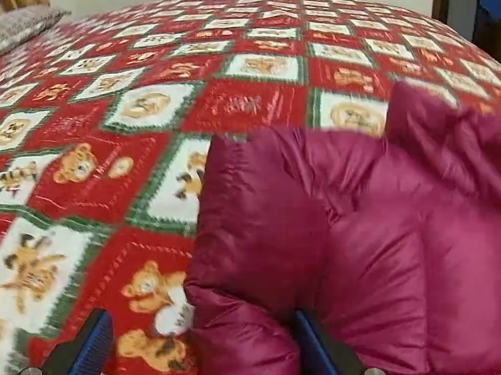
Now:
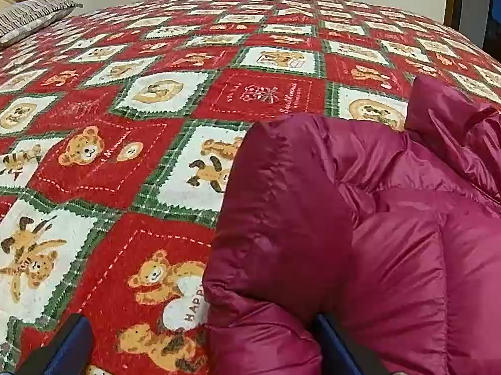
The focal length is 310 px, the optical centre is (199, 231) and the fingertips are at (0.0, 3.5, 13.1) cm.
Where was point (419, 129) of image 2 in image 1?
[398, 133]
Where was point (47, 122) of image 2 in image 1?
[41, 138]
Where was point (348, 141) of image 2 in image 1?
[325, 150]
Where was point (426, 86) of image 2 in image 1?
[405, 92]
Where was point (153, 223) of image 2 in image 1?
[145, 237]
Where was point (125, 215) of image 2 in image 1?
[118, 229]
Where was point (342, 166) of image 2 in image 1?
[319, 173]
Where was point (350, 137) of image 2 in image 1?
[326, 146]
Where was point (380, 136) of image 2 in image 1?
[357, 143]
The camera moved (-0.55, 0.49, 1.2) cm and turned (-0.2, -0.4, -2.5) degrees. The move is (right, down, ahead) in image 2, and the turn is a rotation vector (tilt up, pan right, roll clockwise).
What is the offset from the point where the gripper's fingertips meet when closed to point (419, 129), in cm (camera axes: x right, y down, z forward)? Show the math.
Match in image 1: (398, 133)
Lens distortion: too large to triangulate
Depth by eye ≈ 15.3 cm
Right of the camera ≈ 14.0 cm
Down from the camera ≈ -6.5 cm
Offset = (right, down, depth) − fingertips = (14.0, -6.5, 15.3) − (0.0, 3.5, 13.1) = (14.0, -10.0, 2.2) cm
Would closing now pinch that exact spot? no
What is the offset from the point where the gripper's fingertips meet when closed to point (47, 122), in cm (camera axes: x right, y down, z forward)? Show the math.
Match in image 1: (41, 138)
Lens distortion: too large to triangulate
Depth by eye ≈ 26.9 cm
Right of the camera ≈ -15.2 cm
Down from the camera ≈ -10.9 cm
Offset = (right, down, depth) − fingertips = (-15.2, -10.9, 26.9) − (0.0, 3.5, 13.1) = (-15.2, -14.4, 13.8) cm
Would closing now pinch that exact spot? no
